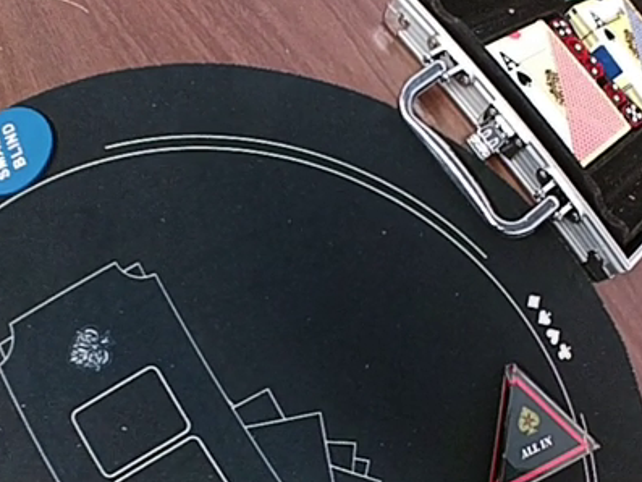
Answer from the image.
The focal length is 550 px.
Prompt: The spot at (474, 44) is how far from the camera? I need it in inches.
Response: 11

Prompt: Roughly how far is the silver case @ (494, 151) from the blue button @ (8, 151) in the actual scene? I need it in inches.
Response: 10

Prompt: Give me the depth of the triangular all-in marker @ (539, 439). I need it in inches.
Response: 10

